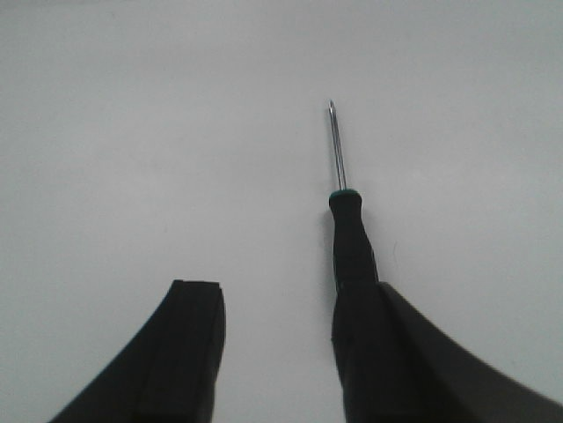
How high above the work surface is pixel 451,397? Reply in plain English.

Relative to the work surface, the height of pixel 451,397 is 22.7 centimeters.

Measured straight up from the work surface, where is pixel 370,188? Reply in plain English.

Pixel 370,188 is 0.0 centimeters above the work surface.

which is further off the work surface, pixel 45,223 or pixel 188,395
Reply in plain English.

Of pixel 45,223 and pixel 188,395, pixel 188,395 is higher.

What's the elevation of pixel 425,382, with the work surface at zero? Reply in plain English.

Measured up from the work surface, pixel 425,382 is at 21.9 centimeters.

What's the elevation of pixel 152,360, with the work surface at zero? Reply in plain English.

Pixel 152,360 is 21.8 centimeters above the work surface.

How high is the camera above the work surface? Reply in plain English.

The camera is 30.2 centimeters above the work surface.

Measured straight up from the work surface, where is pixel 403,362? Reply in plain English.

Pixel 403,362 is 21.1 centimeters above the work surface.

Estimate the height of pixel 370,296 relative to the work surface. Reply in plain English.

Relative to the work surface, the height of pixel 370,296 is 19.9 centimeters.

